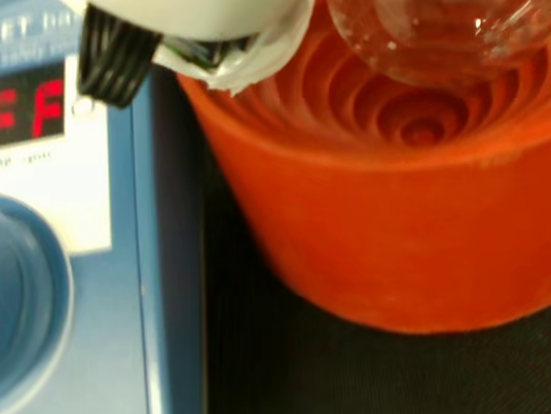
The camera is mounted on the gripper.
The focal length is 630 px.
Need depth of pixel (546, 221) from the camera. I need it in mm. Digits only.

102

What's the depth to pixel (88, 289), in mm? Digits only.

107

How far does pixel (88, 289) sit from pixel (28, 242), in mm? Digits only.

14

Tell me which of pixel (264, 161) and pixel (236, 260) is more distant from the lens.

pixel (236, 260)

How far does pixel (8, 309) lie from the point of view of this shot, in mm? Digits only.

100

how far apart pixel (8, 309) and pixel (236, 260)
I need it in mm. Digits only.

59

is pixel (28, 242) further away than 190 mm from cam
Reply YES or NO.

NO

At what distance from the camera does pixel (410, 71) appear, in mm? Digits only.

121

